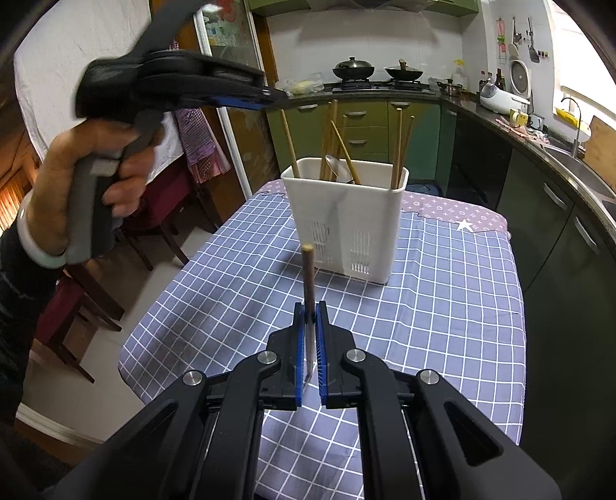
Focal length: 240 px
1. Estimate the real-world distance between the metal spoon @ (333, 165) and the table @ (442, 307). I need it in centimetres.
24.2 cm
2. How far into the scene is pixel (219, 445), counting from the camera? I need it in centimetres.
4.3 cm
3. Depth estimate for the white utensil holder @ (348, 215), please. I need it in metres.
0.265 m
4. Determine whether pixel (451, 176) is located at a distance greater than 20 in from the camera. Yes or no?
yes
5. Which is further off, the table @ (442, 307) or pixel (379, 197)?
the table @ (442, 307)
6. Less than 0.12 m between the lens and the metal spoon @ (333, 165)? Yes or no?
no
